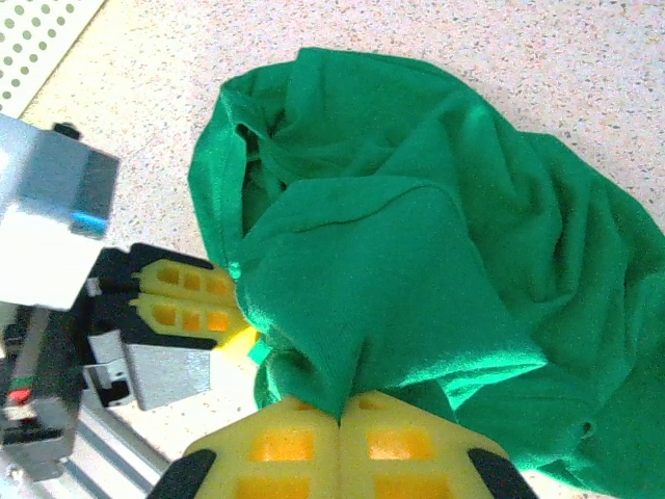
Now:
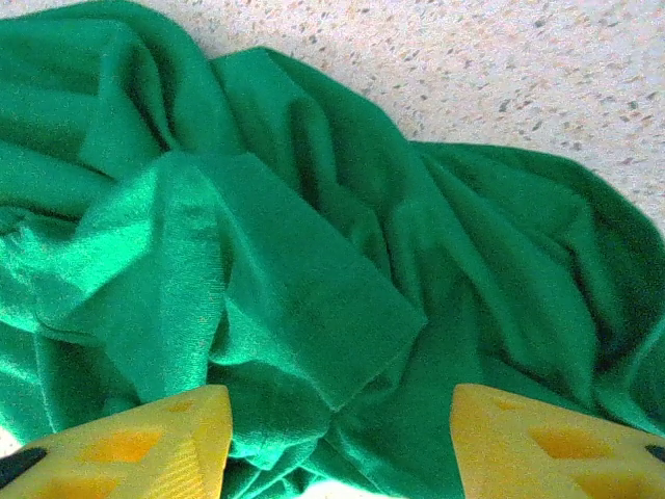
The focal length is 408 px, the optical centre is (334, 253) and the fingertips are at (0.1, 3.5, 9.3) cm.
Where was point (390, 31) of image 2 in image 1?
[633, 147]
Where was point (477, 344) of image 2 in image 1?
out of view
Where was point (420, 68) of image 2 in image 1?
[652, 179]
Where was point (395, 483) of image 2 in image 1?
[598, 482]
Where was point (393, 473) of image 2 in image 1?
[597, 473]
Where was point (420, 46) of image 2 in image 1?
[656, 164]
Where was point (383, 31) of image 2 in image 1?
[628, 146]
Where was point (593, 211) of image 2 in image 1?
out of view
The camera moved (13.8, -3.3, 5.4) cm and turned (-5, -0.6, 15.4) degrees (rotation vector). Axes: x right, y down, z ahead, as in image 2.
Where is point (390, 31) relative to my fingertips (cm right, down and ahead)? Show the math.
Match in image 1: (633, 147)
Lens distortion: small
Corrected for the turn = (633, 147) rotated by (5, 0.6, -15.4) degrees = (605, 27)
Parallax in x = 605 − 390 = 215 px
Pixels from centre = 605 − 334 = 271 px
Depth = (focal length × move right − pixels from centre × move ahead) ÷ parallax = (408 × 13.8 − 271 × 5.4) ÷ 215 = (5630.4 − 1463.4) ÷ 215 = 4167 ÷ 215 = 19.4 cm
Right of the camera = (x − centre x) × depth ÷ focal length = (390 − 334) × 19.4 ÷ 408 = 2.7 cm
Down from the camera = (y − centre y) × depth ÷ focal length = (31 − 253) × 19.4 ÷ 408 = -10.6 cm
Offset = (right, down, depth) − fingertips = (2.7, -10.6, 19.4) − (0.1, 3.5, 9.3) = (2.6, -14.1, 10.1) cm
Between the fingers? no
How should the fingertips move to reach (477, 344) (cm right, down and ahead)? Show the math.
Match in image 1: out of view, so can't triangulate
Depth ≈ 15.2 cm
Right of the camera = (x − centre x) × depth ÷ focal length = (477 − 334) × 15.2 ÷ 408 = 5.3 cm
Down from the camera = (y − centre y) × depth ÷ focal length = (344 − 253) × 15.2 ÷ 408 = 3.4 cm
Offset = (right, down, depth) − fingertips = (5.3, 3.4, 15.2) − (0.1, 3.5, 9.3) = (5.2, -0.1, 5.9) cm
Between the fingers? no
